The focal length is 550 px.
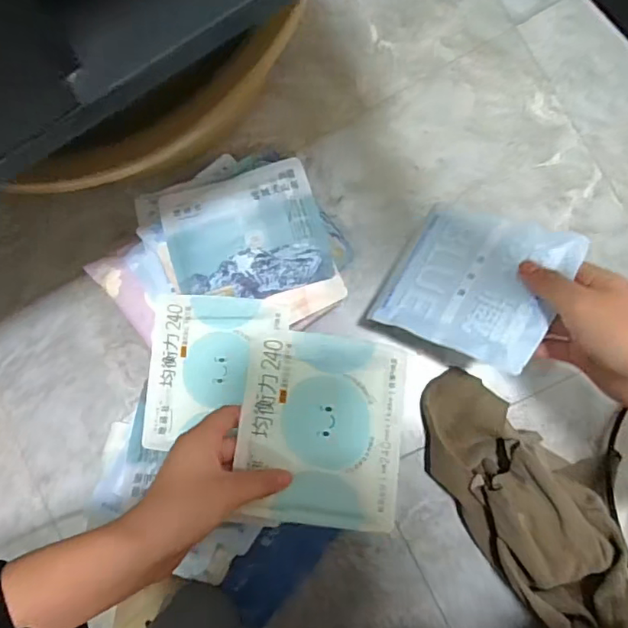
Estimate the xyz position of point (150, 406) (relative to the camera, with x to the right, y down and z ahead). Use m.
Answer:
(-0.138, 0.079, 0.450)

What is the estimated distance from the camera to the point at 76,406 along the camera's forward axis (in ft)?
1.702

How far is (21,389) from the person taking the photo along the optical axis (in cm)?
52.1

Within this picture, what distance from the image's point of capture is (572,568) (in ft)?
1.452

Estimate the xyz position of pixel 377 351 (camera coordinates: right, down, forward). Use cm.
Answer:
(4.5, 2.8, 40.7)

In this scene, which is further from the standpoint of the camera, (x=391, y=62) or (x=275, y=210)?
(x=391, y=62)

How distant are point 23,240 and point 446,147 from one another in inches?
16.70

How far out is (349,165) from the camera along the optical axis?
0.528 meters

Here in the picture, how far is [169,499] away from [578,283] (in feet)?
0.970

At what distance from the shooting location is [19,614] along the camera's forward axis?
0.847 feet

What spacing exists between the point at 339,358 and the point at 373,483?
0.090m

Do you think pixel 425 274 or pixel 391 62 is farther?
pixel 391 62

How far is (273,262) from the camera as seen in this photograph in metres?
0.471

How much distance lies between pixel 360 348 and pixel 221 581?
0.763 feet

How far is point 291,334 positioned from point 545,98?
322 millimetres

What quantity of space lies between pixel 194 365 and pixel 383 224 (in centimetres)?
21.5

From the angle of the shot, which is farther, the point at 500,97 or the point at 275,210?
the point at 500,97

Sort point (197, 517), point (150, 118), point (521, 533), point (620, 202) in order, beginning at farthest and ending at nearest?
point (620, 202), point (521, 533), point (150, 118), point (197, 517)

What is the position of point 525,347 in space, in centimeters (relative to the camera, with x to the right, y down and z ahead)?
(14.4, 2.5, 39.5)

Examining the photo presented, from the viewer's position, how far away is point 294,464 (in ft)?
1.240

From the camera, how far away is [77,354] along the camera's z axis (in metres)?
0.523

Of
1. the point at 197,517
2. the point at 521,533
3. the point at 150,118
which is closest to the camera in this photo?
the point at 197,517

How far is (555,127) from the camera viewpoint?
52.2cm
